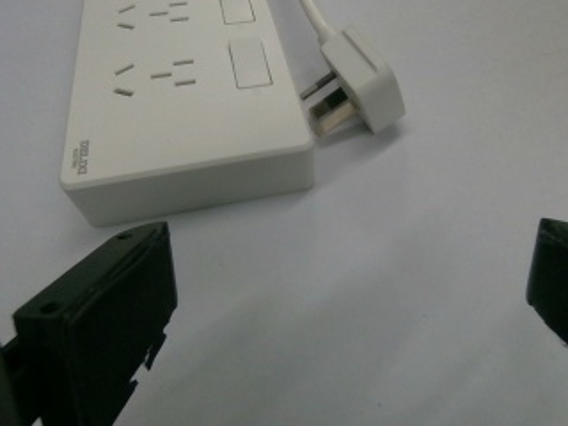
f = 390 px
Along the camera's viewing axis, the plug at pixel (359,84) is 14.3 centimeters out.
The depth of pixel (203,219) is 15.0 centimeters.
Judging by eye, pixel (261,181) is 14.5 centimeters from the camera.
distance from pixel (203,219) to the plug at pixel (359,84) is roughly 7.8 centimeters
